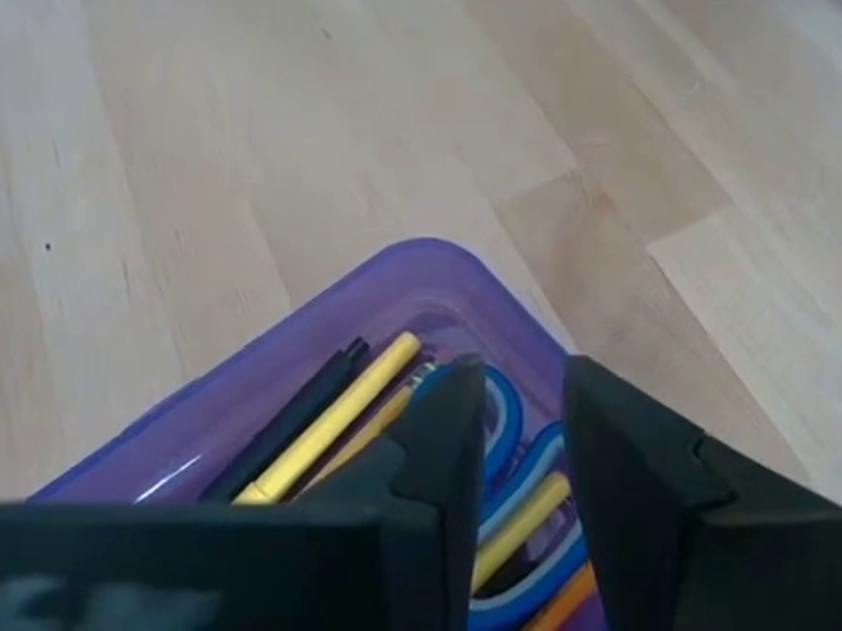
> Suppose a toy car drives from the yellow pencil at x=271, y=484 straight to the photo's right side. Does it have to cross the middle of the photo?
Yes.
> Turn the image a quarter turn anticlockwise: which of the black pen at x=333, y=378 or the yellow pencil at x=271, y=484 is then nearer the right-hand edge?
The yellow pencil.
